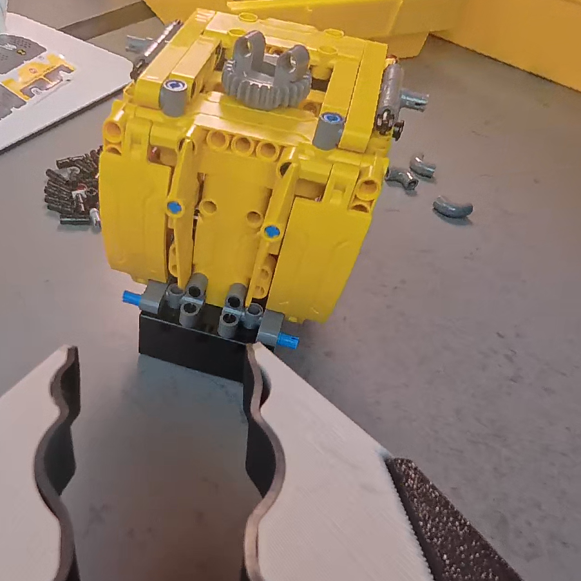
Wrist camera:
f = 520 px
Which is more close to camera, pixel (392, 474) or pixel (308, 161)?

pixel (392, 474)

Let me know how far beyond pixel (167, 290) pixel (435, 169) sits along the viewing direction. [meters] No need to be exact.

0.18 m

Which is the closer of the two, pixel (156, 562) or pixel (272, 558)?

pixel (272, 558)

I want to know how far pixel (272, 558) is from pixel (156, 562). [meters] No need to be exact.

0.11 m

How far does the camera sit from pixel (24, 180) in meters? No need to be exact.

0.30 m

